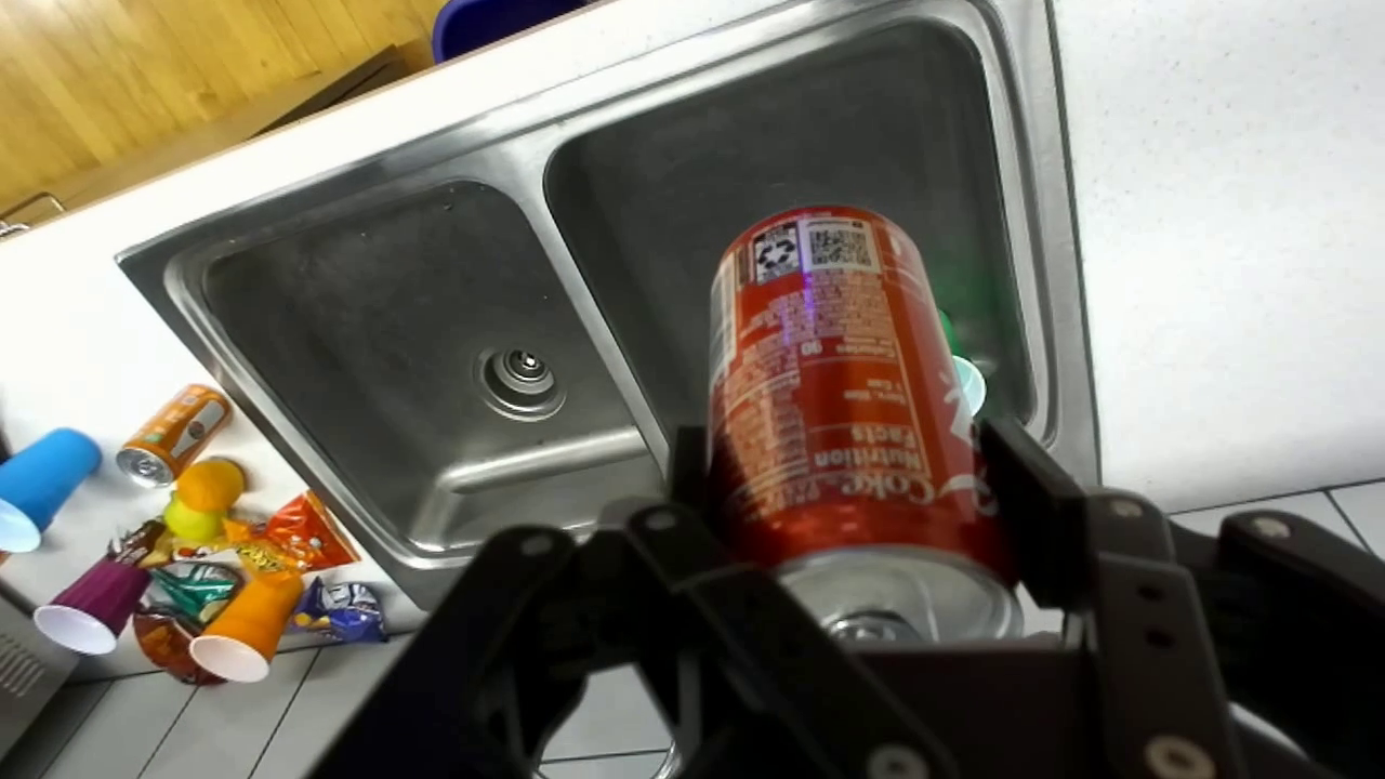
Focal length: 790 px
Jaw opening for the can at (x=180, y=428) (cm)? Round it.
6

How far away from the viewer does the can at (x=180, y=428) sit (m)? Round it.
0.81

